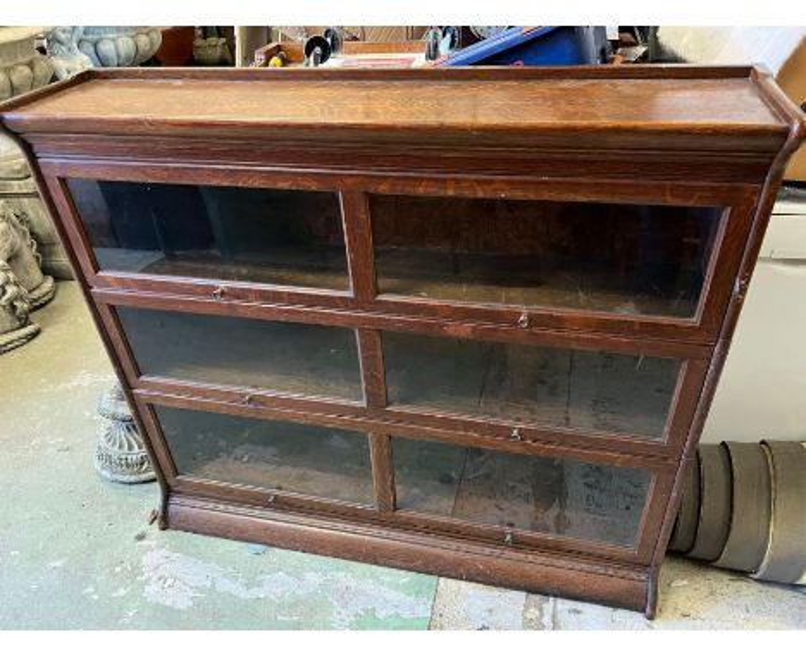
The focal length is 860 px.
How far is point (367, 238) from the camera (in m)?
1.358
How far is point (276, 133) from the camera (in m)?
1.274
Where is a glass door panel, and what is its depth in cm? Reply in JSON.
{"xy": [543, 254], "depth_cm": 138.2}
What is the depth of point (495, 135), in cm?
120.5
